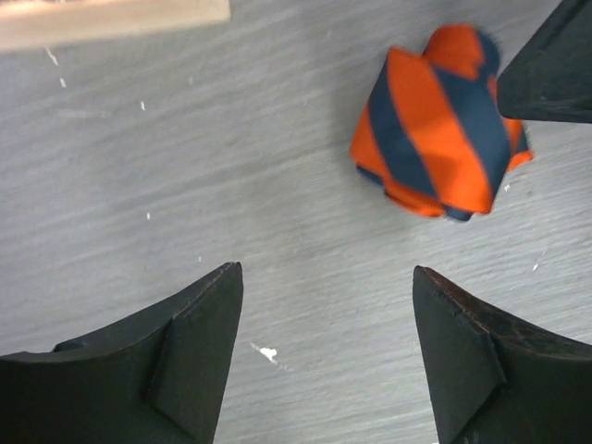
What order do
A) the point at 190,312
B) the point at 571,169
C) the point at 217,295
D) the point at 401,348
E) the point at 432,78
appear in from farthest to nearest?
the point at 401,348 > the point at 571,169 > the point at 432,78 > the point at 217,295 > the point at 190,312

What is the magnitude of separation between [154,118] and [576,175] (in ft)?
0.889

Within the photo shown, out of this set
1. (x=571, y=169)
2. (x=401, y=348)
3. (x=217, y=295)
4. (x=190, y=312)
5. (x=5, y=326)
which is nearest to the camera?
(x=190, y=312)

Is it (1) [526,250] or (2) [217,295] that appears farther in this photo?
(1) [526,250]

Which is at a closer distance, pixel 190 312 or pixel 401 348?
pixel 190 312

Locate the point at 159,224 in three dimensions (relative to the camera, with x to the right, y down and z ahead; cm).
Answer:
(-9.3, 0.2, 28.4)

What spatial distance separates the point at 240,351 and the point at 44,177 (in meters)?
0.183

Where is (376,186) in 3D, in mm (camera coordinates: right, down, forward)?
(52, -23, 254)

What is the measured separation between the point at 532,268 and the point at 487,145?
117 mm

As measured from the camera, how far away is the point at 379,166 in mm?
204

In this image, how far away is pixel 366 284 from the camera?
268mm

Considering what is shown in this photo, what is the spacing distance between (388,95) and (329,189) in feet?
0.267

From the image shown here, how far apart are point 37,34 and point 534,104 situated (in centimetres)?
27.5

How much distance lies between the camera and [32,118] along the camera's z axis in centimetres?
28.5

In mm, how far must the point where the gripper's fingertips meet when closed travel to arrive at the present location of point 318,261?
122

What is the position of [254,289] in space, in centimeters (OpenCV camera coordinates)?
(-2.8, 4.7, 28.2)

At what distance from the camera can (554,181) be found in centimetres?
23.5

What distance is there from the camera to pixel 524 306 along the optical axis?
0.828ft

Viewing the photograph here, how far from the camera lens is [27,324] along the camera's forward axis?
31.8 cm

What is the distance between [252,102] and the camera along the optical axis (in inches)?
10.13

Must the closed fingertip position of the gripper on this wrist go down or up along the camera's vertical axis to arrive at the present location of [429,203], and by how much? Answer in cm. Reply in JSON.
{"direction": "up", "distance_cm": 2.8}

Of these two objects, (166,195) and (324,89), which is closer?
(324,89)

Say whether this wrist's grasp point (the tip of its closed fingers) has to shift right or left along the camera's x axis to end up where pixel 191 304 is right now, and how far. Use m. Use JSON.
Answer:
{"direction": "left", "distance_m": 0.038}

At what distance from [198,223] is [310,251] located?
7.9cm

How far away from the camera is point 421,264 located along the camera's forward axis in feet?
0.848

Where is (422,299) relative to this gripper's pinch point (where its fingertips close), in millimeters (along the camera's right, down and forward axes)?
(30, 6, -22)

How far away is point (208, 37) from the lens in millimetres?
254
